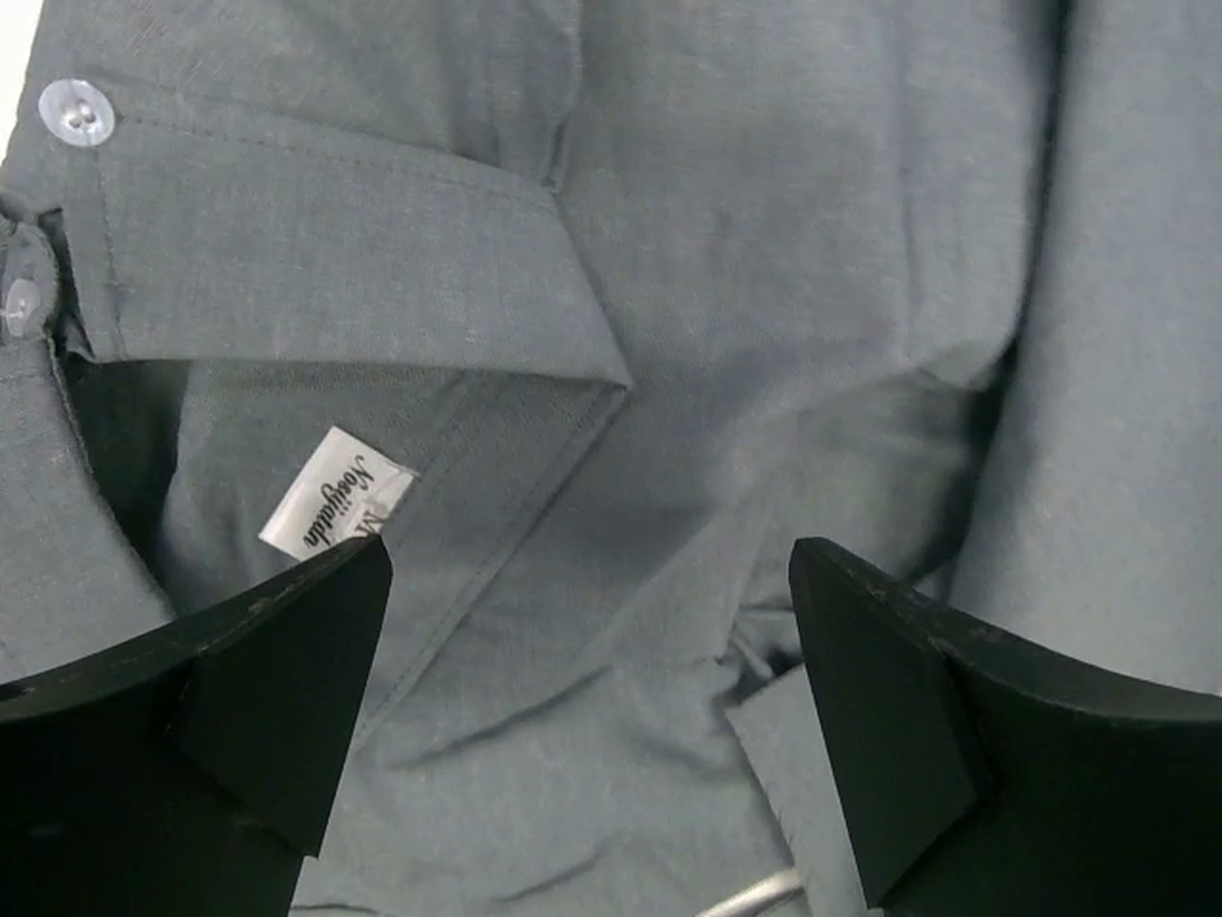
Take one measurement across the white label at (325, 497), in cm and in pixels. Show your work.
Real span ≈ 2.3 cm
Opposite edges: (297, 479), (376, 531)
Span in the image = √((376 - 297)² + (531 - 479)²) = 95 px
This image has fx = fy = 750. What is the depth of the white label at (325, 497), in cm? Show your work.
Distance from the camera = focal length × real span / span in the image = 750 × 2.3 / 95 = 18.2 cm
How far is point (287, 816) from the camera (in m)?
0.106
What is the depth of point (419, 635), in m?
0.204
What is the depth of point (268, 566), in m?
0.185
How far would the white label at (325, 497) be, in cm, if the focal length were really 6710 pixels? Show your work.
Distance from the camera = focal length × real span / span in the image = 6710 × 2.3 / 95 = 162.5 cm
